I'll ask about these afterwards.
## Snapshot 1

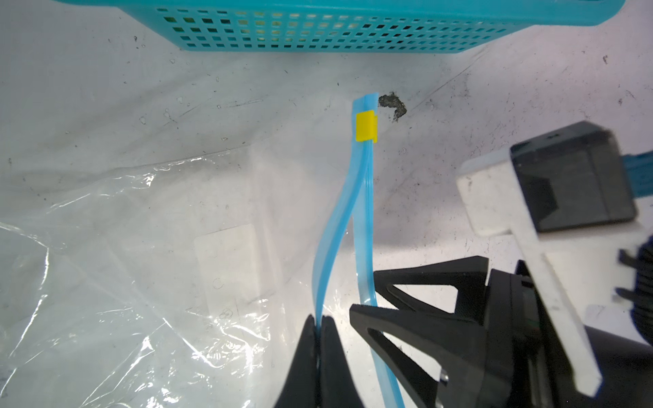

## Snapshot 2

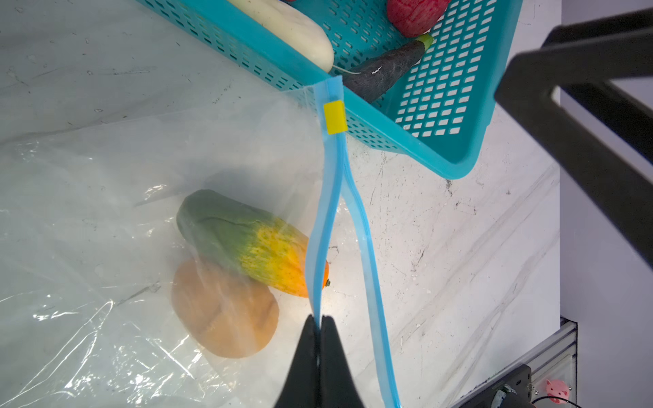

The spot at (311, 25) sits 196 millimetres from the camera.
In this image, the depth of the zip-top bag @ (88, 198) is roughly 176 millimetres.
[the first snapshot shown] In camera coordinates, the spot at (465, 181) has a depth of 96 millimetres.
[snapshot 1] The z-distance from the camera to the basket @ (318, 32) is 170 millimetres.
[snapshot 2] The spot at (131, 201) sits 187 millimetres from the camera.
